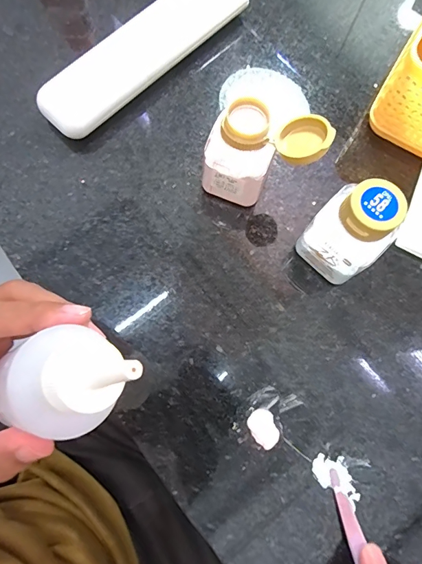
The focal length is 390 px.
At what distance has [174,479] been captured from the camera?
22.8cm

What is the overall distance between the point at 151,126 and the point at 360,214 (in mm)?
169

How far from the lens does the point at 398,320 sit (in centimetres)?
25.7

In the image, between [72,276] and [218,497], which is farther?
[72,276]

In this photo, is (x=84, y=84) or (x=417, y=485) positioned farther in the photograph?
(x=84, y=84)

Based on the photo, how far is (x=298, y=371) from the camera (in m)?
0.25

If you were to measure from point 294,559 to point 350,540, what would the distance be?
33 millimetres

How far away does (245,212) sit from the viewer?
271mm

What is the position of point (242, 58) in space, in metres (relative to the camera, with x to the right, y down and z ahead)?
(0.025, -0.178, 0.302)

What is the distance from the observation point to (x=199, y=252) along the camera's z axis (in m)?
0.26

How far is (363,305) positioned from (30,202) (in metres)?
0.24

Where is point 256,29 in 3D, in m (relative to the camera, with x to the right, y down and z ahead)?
(0.037, -0.206, 0.309)

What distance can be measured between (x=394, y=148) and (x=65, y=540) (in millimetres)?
428

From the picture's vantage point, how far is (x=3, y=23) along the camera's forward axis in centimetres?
29.6

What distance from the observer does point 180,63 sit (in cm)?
29.4

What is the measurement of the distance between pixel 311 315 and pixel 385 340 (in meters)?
0.05

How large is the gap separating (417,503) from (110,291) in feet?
0.73

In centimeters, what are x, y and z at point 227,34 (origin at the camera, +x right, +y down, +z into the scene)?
(1.3, -20.1, 30.7)

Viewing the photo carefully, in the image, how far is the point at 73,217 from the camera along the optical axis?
0.27 meters

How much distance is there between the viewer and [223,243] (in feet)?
0.87

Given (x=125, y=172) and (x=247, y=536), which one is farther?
(x=125, y=172)
